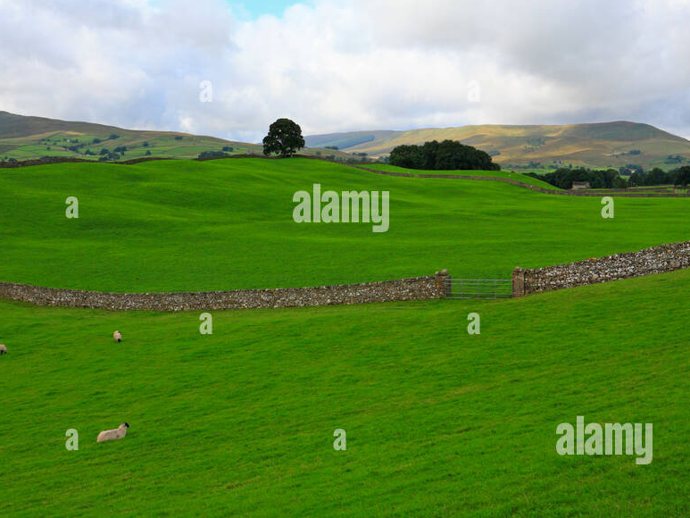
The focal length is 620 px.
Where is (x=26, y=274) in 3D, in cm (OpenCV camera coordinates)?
(-2167, 106, 4228)

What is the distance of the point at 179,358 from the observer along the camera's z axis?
2486 centimetres

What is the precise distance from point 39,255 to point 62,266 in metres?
4.29

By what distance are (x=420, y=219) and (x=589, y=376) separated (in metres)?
45.1

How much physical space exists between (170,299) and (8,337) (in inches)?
313

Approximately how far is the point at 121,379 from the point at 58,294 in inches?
628

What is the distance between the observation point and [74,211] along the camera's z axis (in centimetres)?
6008

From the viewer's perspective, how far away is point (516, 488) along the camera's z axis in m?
10.7

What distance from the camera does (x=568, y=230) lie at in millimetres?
50812

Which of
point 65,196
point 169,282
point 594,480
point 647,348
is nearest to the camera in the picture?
point 594,480

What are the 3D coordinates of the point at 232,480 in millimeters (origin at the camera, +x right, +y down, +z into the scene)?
(-2431, 4788, 13523)

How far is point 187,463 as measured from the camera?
15.1 m

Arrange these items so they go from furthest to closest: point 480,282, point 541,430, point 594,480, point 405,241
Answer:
point 405,241 > point 480,282 > point 541,430 > point 594,480

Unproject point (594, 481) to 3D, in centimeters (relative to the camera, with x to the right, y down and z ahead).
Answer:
(419, 373, 1054)

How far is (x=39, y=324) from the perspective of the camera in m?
32.2

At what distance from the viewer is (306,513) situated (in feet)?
35.9

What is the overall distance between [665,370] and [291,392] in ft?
34.7

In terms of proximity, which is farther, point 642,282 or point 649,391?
point 642,282

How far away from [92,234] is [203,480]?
4597cm

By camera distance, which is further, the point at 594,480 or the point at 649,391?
the point at 649,391

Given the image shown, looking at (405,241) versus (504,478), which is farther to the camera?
(405,241)

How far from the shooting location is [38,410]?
816 inches

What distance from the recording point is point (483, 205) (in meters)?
73.8
